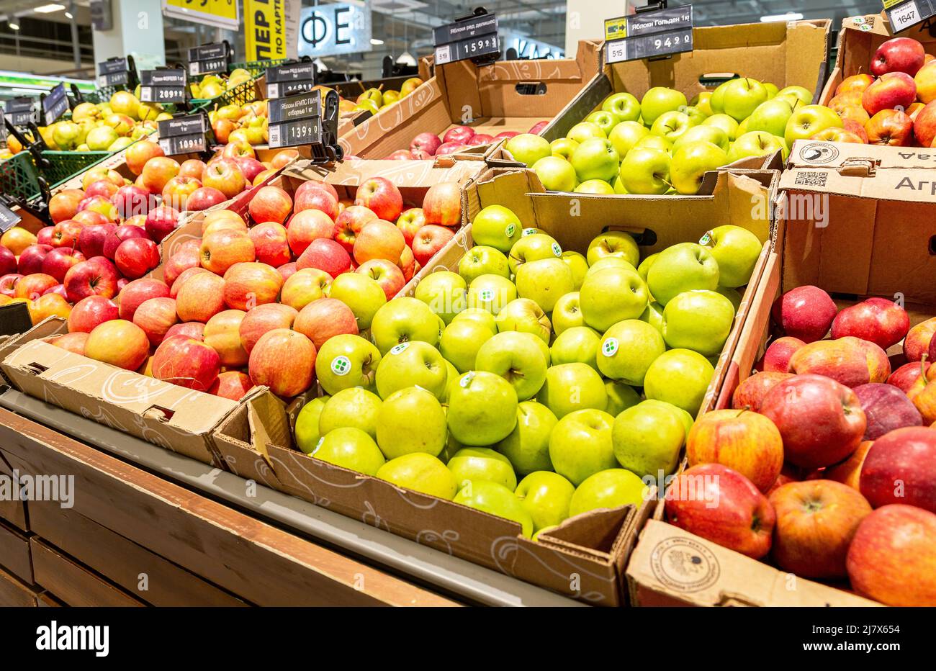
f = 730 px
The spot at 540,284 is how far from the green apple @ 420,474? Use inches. Around 13.3 in.
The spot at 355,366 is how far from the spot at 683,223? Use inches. Around 17.9 in.
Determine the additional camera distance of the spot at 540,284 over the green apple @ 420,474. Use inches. The spot at 540,284 sits 9.9 in further back.
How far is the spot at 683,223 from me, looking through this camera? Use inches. Depth: 36.6 in.
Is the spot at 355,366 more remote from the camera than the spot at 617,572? Yep.
